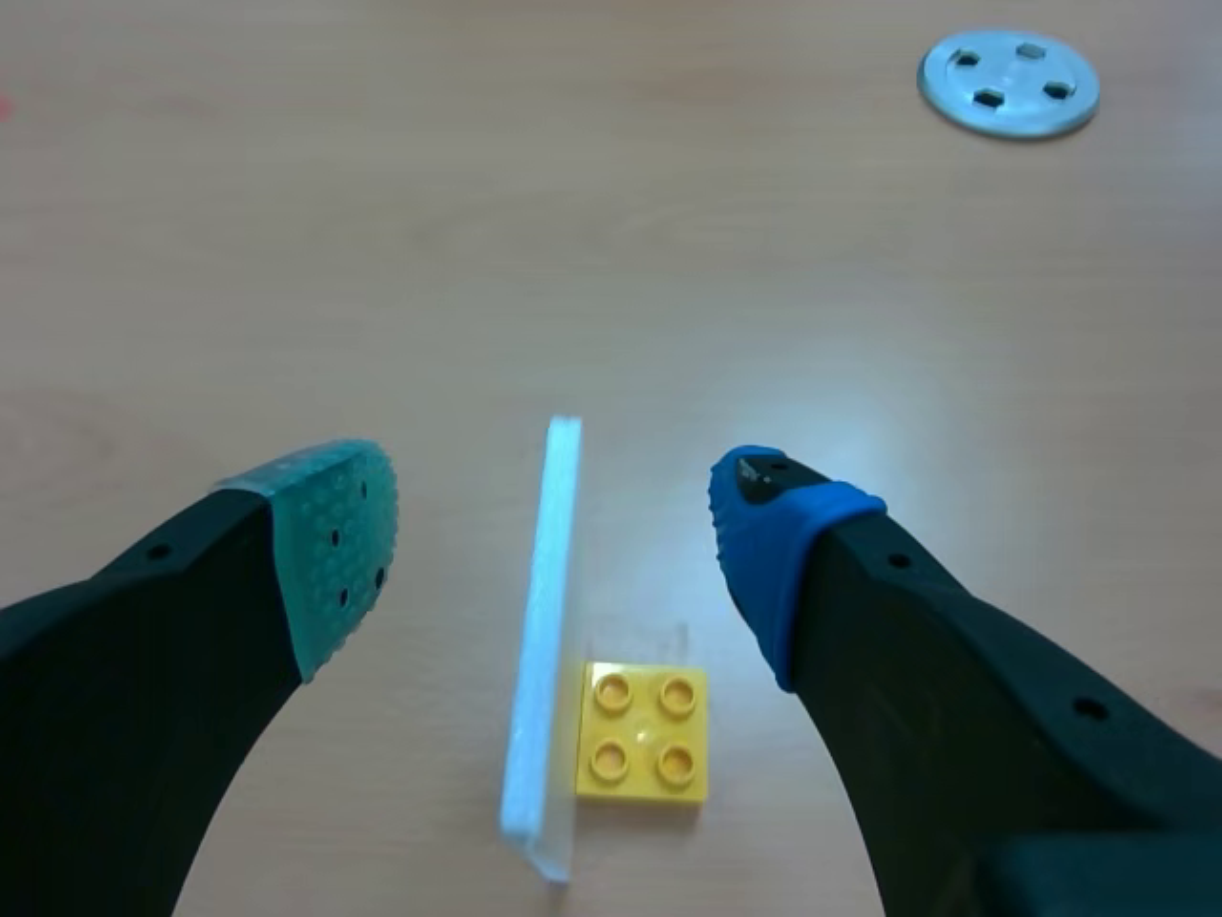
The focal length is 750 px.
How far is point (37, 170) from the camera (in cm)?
33.5
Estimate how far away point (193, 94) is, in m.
0.360
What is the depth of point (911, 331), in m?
0.277
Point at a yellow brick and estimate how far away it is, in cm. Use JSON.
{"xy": [646, 732], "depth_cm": 18.0}
